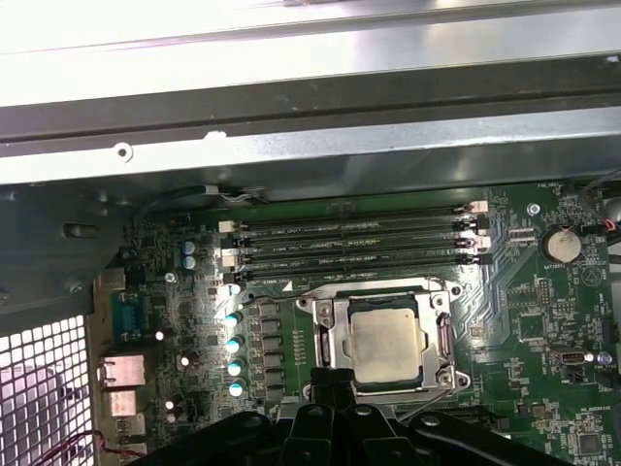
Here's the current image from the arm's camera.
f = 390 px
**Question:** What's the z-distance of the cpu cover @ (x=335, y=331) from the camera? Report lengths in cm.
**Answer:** About 23.0 centimeters.

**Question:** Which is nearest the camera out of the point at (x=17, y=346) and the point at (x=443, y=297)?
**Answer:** The point at (x=17, y=346).

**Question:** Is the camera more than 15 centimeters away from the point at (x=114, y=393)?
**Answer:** Yes.

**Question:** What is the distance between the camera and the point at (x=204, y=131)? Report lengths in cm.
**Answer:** About 9.2 centimeters.

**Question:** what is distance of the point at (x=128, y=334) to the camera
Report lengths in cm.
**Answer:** About 23.5 centimeters.

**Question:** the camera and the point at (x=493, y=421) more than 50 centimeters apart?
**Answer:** No.

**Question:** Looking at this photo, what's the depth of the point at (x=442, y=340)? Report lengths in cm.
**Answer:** About 23.0 centimeters.

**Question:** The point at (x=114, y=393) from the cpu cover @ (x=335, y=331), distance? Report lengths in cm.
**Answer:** About 12.9 centimeters.

